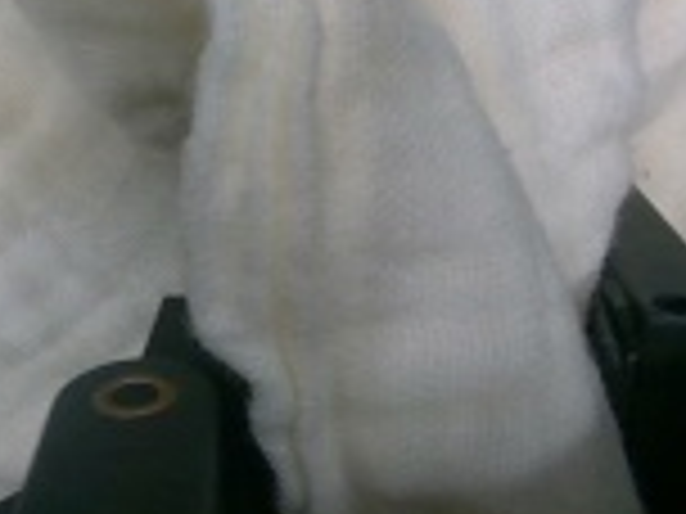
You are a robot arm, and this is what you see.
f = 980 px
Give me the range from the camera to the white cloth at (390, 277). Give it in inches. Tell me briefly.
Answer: From the lens, the white cloth at (390, 277) is about 3.0 inches away.
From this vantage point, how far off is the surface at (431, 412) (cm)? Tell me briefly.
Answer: The estimated depth of the surface at (431, 412) from the camera is 7.6 centimeters.
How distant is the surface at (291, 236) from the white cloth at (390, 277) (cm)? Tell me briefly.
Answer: Straight-line distance, the white cloth at (390, 277) to the surface at (291, 236): 0.9 centimeters.
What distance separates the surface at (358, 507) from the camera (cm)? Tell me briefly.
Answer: In this image, the depth of the surface at (358, 507) is roughly 8.0 centimeters.
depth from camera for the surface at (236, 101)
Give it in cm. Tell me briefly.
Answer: The estimated depth of the surface at (236, 101) from the camera is 7.8 centimeters.
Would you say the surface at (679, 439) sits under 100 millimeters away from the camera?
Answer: yes
